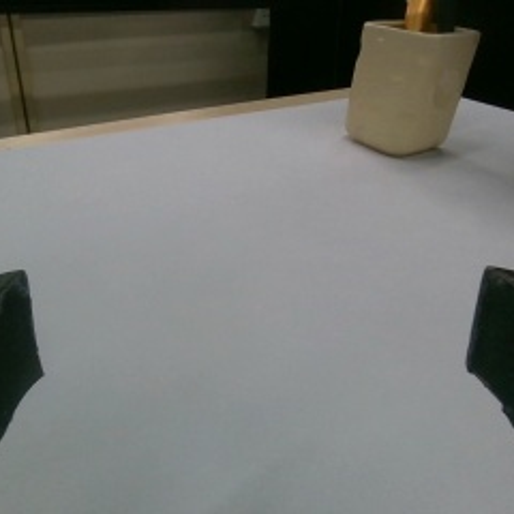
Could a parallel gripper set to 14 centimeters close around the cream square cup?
yep
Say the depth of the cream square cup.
39.5 centimeters
